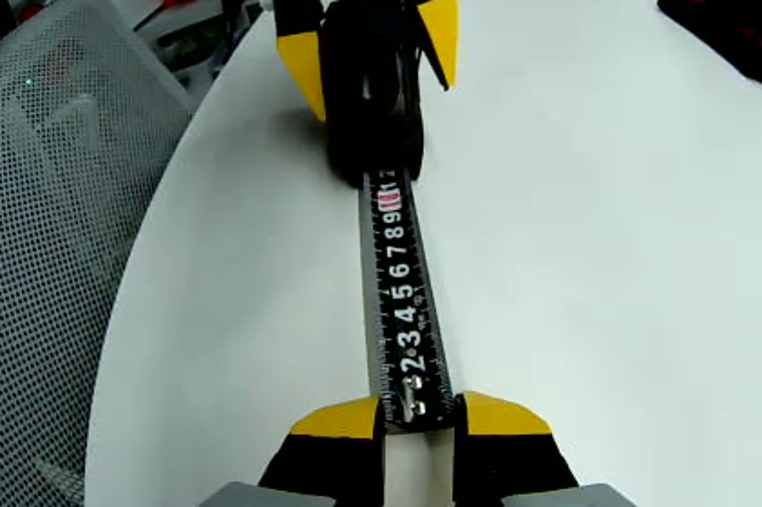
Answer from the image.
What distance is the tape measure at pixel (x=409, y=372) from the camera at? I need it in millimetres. Estimated at 121 mm.
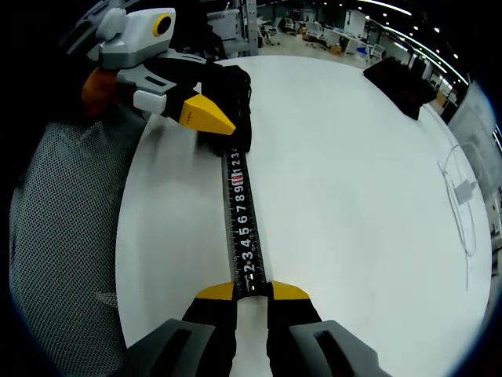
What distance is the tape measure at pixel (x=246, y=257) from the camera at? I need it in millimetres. Estimated at 114 mm.
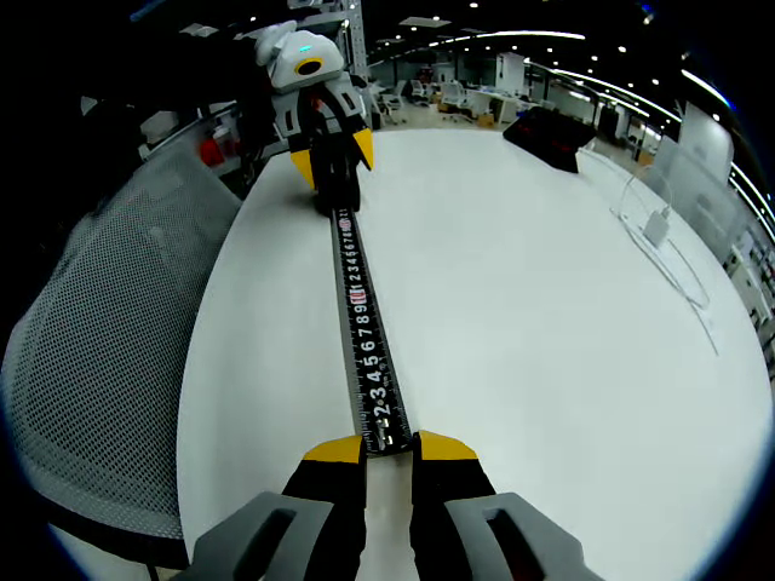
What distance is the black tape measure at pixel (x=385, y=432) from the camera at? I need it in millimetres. Estimated at 116 mm.
